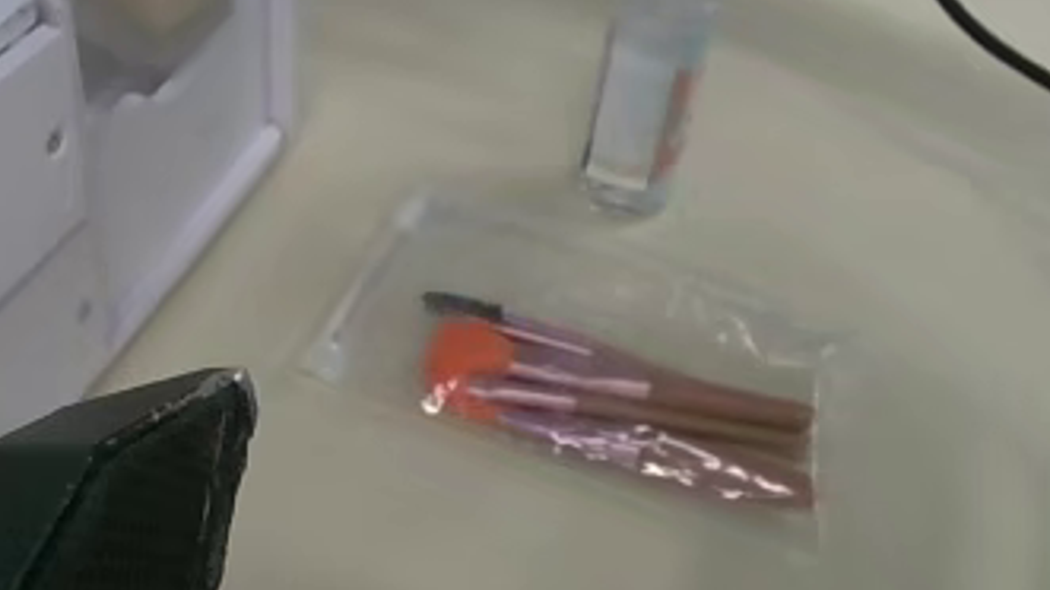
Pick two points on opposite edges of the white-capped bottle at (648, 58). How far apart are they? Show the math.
Actual size ~ 3.1 cm
Edge pixels: (606, 48), (698, 71)
Size in the image = sqrt((698 - 606)**2 + (71 - 48)**2) = 95 px
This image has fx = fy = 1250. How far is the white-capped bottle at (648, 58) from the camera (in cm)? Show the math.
Distance = focal length * actual size / size in the image = 1250 * 3.1 / 95 = 40.8 cm
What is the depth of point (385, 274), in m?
0.393
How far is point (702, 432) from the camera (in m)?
0.352
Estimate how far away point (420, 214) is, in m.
0.415
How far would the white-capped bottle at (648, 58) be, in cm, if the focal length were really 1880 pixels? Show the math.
Distance = focal length * actual size / size in the image = 1880 * 3.1 / 95 = 61.3 cm
